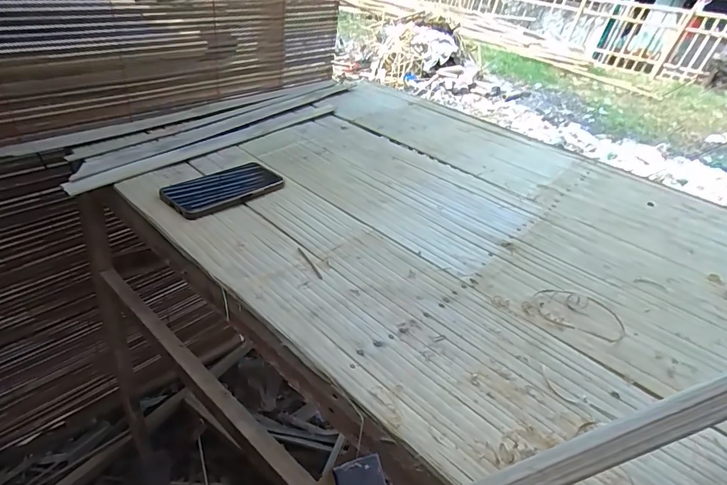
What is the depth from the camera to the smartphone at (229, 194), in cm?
58.6
